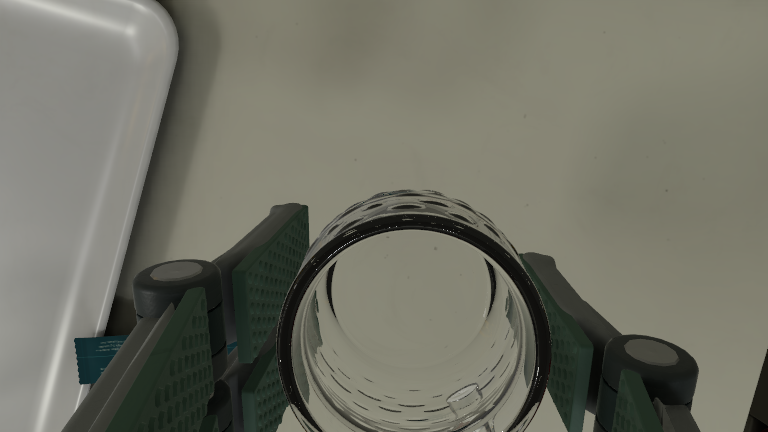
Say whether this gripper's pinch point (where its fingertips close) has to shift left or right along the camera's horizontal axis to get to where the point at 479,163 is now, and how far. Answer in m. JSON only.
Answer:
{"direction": "right", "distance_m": 0.047}

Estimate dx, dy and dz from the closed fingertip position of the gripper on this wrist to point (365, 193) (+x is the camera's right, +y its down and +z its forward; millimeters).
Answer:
(-21, -45, 126)

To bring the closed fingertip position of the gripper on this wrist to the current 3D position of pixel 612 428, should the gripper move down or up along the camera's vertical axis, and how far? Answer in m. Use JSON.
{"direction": "down", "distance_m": 0.018}

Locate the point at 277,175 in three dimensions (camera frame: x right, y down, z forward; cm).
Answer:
(-6.4, -2.4, 30.1)

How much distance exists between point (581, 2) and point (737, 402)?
0.253 metres

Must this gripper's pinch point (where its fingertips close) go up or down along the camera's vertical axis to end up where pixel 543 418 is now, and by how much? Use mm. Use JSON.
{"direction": "down", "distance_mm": 91}

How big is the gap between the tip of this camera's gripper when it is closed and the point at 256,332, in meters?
0.060

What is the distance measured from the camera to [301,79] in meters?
0.297

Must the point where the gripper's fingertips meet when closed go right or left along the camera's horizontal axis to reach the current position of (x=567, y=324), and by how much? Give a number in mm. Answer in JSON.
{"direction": "right", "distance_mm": 40}

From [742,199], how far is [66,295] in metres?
0.410

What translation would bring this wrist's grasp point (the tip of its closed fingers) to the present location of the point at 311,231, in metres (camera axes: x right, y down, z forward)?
(-0.053, -0.022, 0.129)

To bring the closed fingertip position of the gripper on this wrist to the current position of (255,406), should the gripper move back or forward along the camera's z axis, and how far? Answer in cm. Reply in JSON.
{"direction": "back", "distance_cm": 3.9}

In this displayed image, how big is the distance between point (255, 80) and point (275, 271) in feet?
0.610

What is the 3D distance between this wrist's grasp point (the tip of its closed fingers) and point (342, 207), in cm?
13.7

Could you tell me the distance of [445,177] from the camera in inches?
11.67

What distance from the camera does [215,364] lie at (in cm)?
12.1

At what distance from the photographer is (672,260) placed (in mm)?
293

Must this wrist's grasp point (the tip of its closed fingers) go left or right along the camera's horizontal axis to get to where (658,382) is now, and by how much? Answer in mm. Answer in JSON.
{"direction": "right", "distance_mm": 51}

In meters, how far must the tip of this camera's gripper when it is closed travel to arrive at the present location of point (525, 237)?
0.146

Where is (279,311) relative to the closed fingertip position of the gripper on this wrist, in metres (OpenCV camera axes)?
(-0.041, -0.002, -0.021)
